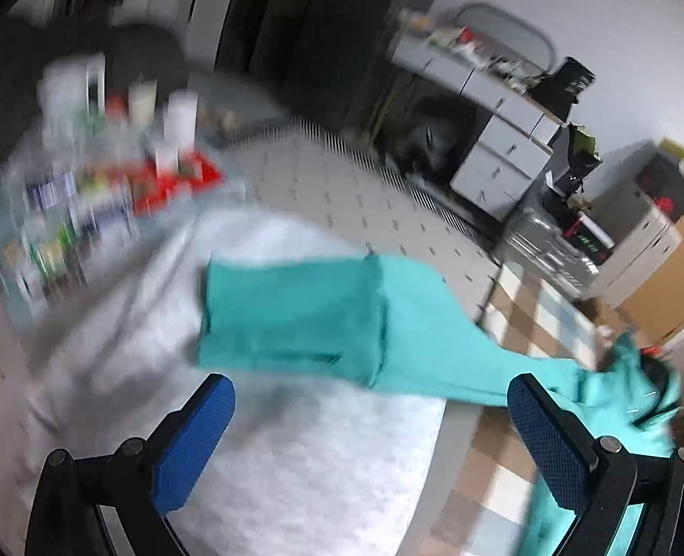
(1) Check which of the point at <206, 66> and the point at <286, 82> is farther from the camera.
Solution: The point at <206, 66>.
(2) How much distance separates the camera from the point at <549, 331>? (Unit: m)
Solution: 0.524 meters.
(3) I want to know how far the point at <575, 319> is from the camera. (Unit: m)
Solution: 0.592 meters.
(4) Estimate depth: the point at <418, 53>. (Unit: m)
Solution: 1.183 meters.
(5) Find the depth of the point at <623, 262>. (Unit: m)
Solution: 1.085 meters.
